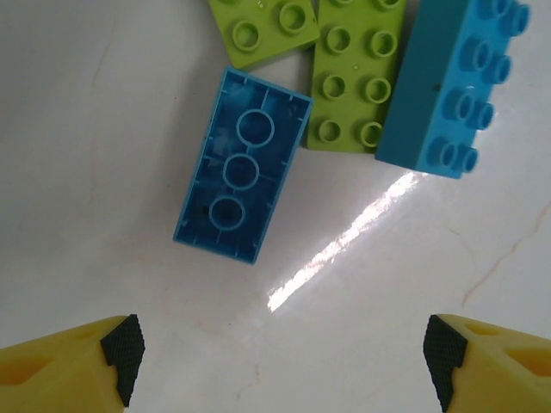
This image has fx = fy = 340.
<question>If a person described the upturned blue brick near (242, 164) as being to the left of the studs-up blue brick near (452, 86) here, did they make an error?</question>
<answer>no</answer>
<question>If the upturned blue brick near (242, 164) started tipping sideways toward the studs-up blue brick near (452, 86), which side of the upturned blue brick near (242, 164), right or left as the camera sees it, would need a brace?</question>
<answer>right</answer>
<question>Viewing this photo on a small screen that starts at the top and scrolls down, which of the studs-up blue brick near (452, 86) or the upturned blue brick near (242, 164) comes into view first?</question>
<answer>the studs-up blue brick</answer>
